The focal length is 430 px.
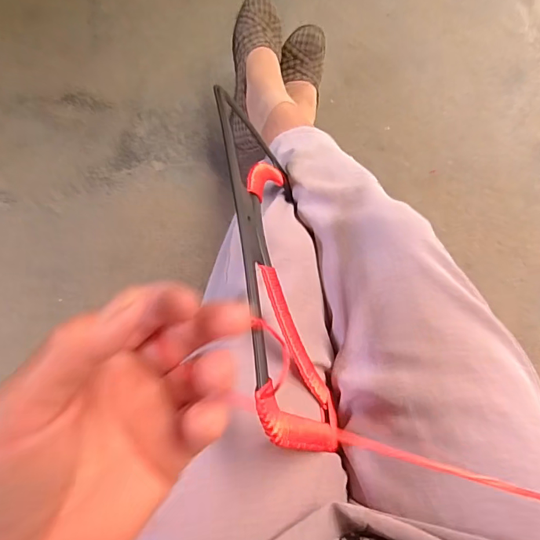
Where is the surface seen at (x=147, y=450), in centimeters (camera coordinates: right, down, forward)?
(-5.3, 7.9, 18.7)

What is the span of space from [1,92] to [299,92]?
2.070 ft

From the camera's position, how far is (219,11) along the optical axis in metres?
0.96

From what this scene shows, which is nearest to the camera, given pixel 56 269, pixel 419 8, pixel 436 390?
pixel 436 390

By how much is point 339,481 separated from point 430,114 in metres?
0.78

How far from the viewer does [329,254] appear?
1.339 ft

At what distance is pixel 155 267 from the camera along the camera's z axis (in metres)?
0.80

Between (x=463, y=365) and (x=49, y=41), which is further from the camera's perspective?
(x=49, y=41)

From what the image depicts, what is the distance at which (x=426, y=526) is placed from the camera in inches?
10.77

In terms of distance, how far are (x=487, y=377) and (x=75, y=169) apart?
809mm

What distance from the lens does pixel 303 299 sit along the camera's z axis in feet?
1.29

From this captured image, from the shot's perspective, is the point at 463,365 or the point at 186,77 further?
the point at 186,77

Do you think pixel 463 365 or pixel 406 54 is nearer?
pixel 463 365

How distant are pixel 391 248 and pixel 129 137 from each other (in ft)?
2.25

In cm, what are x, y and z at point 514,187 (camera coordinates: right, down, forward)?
(48.9, -16.5, 85.8)

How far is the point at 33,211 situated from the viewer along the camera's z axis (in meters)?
0.83

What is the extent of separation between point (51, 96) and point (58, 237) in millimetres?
301

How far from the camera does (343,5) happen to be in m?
0.95

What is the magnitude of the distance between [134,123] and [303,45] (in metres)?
0.37

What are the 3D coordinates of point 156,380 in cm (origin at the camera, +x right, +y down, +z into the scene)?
(-5.3, 5.1, 20.0)

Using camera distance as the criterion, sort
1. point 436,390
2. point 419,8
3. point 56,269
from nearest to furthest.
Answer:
point 436,390
point 56,269
point 419,8

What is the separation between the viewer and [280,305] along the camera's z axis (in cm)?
33.2

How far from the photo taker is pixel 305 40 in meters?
0.73
